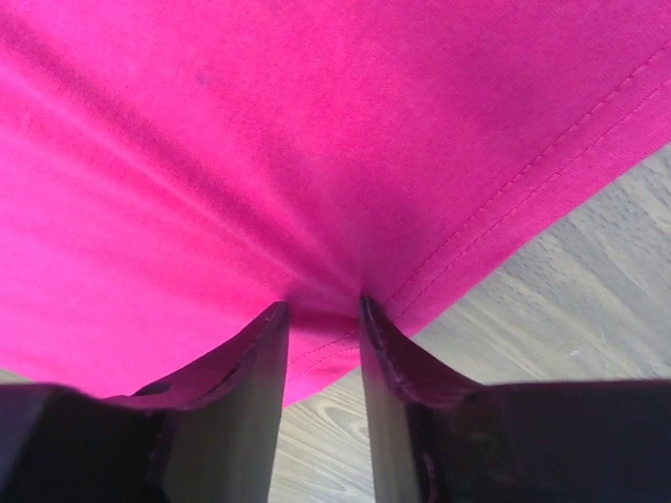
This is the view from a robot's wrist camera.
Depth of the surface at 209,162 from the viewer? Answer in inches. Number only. 4.6
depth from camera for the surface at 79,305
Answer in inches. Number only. 6.8
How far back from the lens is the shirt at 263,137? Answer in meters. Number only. 0.110
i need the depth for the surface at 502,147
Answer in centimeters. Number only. 10.4
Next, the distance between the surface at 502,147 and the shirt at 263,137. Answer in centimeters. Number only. 6.2
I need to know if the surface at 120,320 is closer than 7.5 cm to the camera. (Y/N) N
